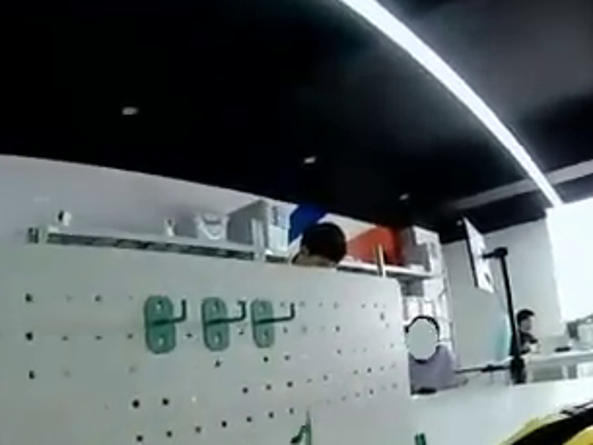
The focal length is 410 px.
From where the camera is, is the spot at x=415, y=34 the more distant one compared to the spot at x=240, y=401?
Yep
From the camera's viewpoint, is the spot at x=286, y=245 closer in than the spot at x=463, y=309?
Yep
Range to the spot at x=401, y=138? Measure in m. A rough figure will do.
3.6 metres
Give me the depth of the spot at x=572, y=84. Measure in m. A rough figure will do.
2.9 metres
What is the Euclidean distance between the spot at x=240, y=401 and the spot at x=424, y=407? Measure in m. A rough figure will do.
1.5 metres
Checking: how far is the spot at x=424, y=407 from my camera right now? Measure in m. A rough figure will do.
1.5 metres
